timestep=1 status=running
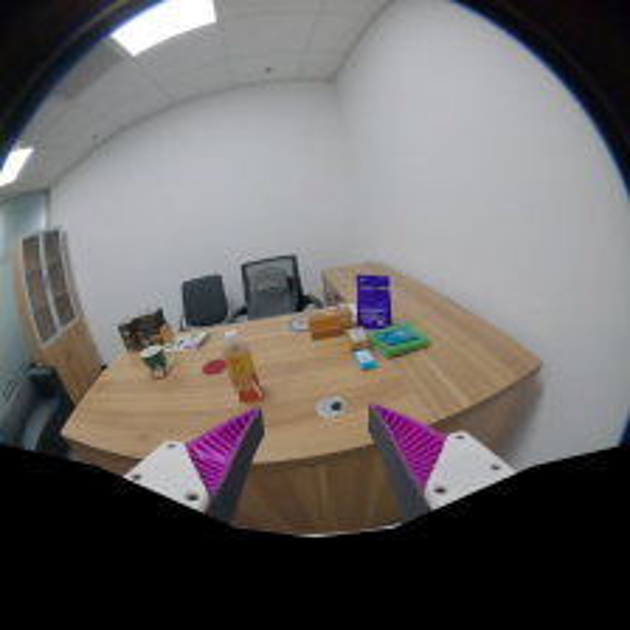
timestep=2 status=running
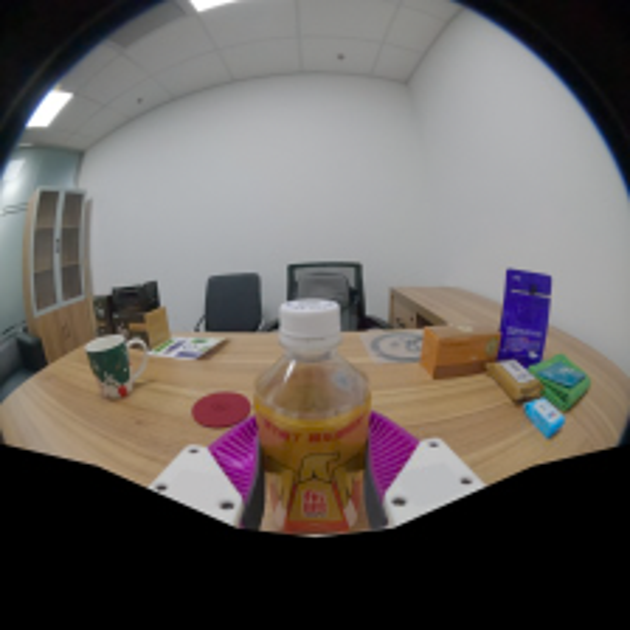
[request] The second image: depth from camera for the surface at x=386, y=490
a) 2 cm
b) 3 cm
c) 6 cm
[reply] c
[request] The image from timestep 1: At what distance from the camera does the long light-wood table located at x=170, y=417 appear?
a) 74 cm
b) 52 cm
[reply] b
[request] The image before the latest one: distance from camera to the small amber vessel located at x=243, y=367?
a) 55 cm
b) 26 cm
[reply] a
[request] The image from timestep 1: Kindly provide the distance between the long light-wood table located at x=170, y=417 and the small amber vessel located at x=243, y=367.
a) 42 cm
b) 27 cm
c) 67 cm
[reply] b
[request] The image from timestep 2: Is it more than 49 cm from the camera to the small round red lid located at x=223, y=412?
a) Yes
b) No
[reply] b
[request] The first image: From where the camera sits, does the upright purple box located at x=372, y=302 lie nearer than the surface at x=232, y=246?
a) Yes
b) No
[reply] a
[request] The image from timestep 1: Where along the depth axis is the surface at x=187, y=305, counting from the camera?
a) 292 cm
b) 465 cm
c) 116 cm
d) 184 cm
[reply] d
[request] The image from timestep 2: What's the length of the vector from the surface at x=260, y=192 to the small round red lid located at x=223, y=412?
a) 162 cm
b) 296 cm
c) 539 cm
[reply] a
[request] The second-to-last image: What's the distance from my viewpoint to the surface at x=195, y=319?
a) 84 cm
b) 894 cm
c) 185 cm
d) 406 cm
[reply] c
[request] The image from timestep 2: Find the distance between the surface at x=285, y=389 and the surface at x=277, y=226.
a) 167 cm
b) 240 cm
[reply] a
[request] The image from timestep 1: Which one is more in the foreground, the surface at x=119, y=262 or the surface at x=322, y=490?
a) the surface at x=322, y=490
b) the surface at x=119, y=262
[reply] a
